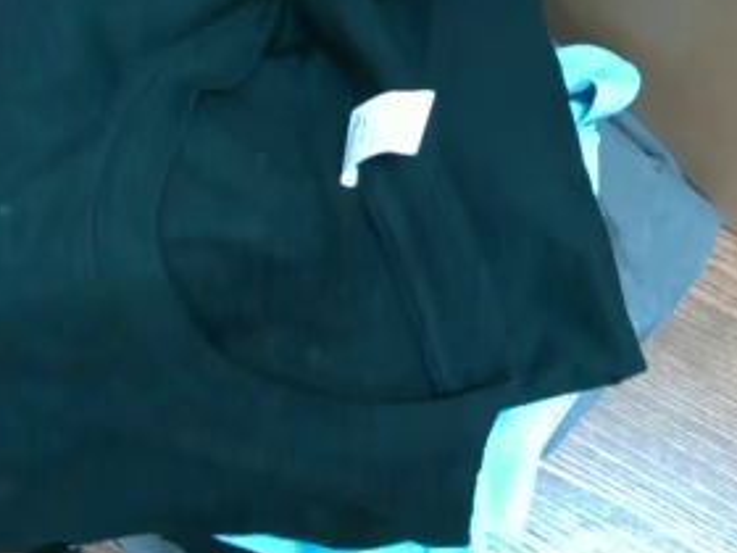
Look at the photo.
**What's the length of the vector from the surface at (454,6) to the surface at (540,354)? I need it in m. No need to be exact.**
~0.13 m

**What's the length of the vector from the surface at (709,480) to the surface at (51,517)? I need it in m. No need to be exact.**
~0.30 m

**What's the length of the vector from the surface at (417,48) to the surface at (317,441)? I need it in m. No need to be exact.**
~0.13 m

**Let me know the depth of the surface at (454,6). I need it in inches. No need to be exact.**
~12 in

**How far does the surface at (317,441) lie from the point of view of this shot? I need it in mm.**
~258 mm

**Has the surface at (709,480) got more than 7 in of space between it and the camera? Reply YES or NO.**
YES

